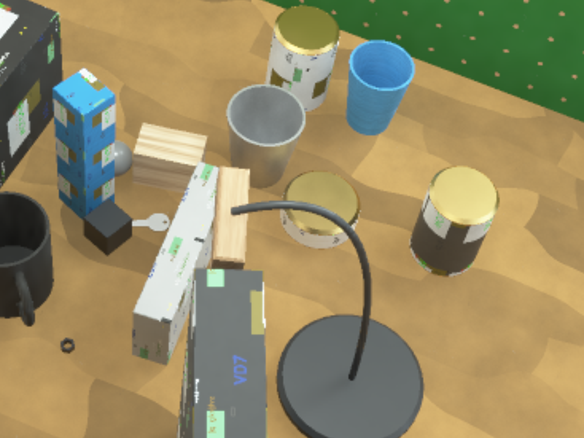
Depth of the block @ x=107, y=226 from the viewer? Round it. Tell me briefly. Depth: 1.2 m.
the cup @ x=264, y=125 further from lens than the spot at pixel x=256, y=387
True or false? True.
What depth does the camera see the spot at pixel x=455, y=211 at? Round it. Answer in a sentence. The camera is 1.2 m from the spot at pixel x=455, y=211.
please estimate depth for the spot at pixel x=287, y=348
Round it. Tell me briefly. 1.2 m from the camera.
